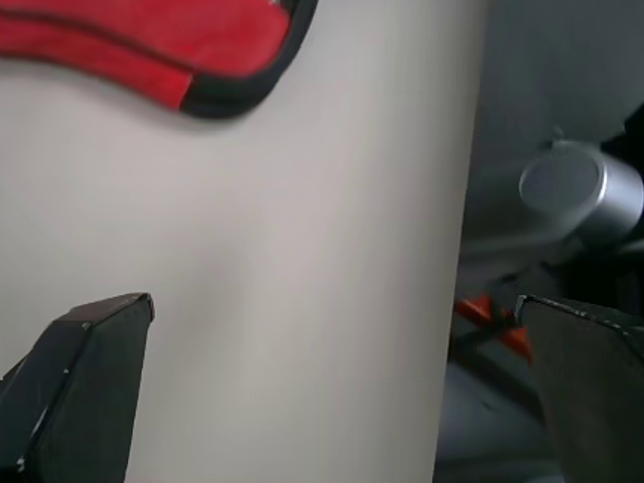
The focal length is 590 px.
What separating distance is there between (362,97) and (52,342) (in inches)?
7.69

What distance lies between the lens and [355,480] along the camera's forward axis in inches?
6.98

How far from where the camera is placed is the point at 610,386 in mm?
78

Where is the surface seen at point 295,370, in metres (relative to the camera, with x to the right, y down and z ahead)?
(-0.009, 0.042, 0.189)

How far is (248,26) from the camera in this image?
0.779 feet

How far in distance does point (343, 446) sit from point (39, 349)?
12.9 cm

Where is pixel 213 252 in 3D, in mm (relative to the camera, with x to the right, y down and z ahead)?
(-37, 4, 201)

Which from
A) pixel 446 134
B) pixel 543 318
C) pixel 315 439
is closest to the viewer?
pixel 543 318

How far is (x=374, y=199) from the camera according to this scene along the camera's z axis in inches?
8.93

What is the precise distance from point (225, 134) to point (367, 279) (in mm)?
77

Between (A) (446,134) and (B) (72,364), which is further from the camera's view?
(A) (446,134)

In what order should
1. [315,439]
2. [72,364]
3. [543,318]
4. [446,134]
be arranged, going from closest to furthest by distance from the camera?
[72,364]
[543,318]
[315,439]
[446,134]

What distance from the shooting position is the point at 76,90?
0.705 feet

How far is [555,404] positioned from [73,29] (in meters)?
0.20

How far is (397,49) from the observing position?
0.859ft

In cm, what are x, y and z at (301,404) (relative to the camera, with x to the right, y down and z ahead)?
(-0.6, 5.2, 18.5)

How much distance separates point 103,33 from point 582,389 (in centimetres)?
20.1

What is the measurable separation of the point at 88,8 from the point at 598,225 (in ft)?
1.11

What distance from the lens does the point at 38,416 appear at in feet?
0.20

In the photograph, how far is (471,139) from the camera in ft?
0.81

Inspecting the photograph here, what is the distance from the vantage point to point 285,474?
0.568 ft

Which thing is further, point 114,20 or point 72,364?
point 114,20
